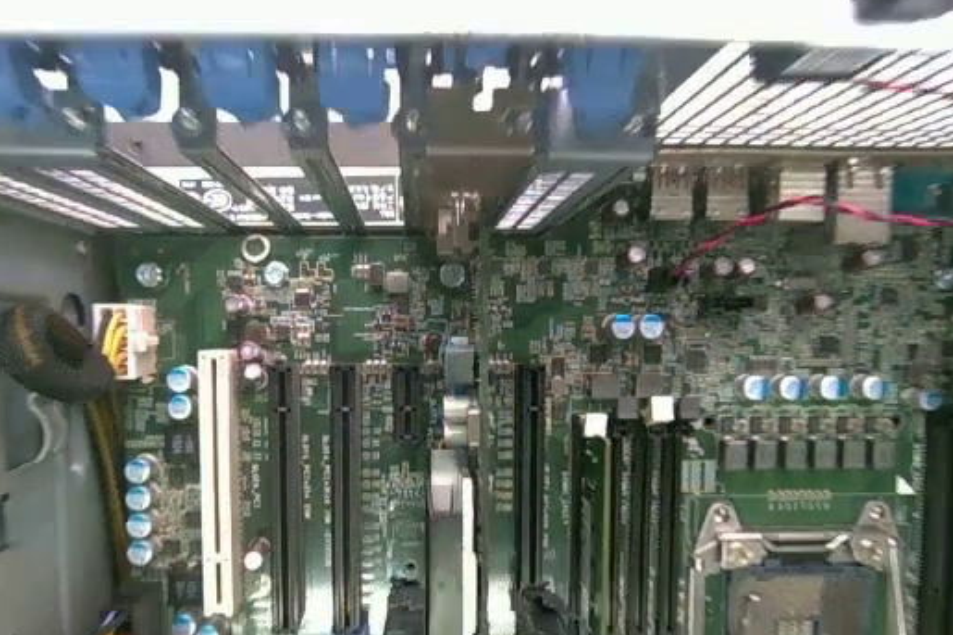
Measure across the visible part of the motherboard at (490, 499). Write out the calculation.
Real size ≈ 27.3 cm
Edges: (131, 546), (925, 443)
Size in the image = √((925 − 131)² + (546 − 443)²) = 801 px
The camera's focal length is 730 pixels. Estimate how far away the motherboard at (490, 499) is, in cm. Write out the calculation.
Depth = focal length × real size ÷ size in the image = 730 × 27.3 ÷ 801 = 24.9 cm
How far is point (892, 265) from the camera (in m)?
0.25
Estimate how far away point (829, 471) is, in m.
0.25
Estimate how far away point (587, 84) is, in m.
0.12
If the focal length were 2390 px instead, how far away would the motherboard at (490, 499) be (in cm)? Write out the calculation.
Depth = focal length × real size ÷ size in the image = 2390 × 27.3 ÷ 801 = 81.5 cm
